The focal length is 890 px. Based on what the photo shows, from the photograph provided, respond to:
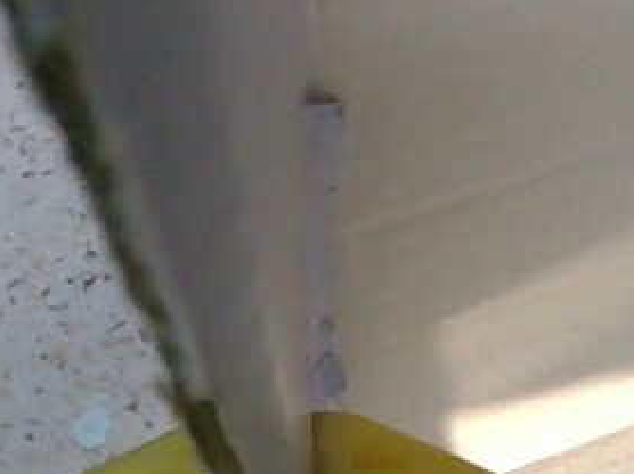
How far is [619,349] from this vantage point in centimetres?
12.7

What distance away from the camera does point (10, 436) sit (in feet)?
0.535

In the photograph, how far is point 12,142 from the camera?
0.211 m

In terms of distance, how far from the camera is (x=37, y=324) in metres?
0.177

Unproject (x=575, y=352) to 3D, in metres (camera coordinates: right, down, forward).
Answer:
(0.035, 0.015, 0.124)

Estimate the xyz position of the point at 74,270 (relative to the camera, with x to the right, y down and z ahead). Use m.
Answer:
(-0.050, 0.007, 0.184)

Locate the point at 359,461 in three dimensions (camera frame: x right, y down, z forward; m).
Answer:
(0.004, 0.020, 0.081)

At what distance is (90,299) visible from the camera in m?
0.179

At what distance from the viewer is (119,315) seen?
0.176 metres

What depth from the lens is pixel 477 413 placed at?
0.127m

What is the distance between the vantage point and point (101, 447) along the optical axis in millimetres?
159

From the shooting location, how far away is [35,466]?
0.159m
